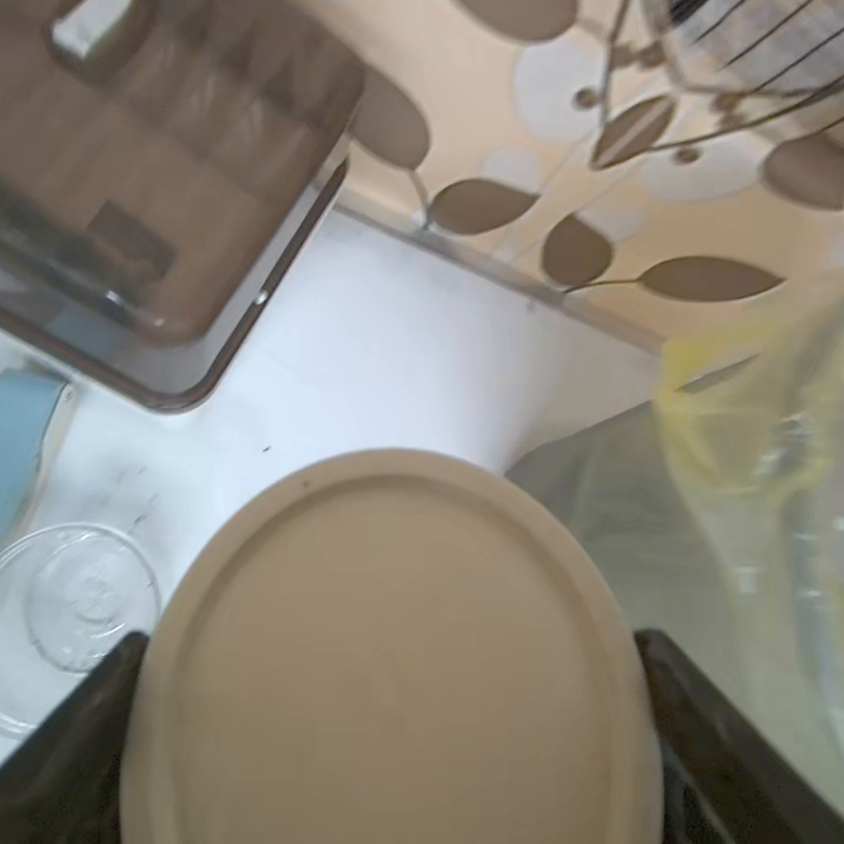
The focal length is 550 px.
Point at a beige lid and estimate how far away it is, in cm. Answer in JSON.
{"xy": [394, 685], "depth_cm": 7.9}
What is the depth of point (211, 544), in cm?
8.5
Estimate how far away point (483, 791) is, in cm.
7.5
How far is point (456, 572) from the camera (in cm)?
8.7
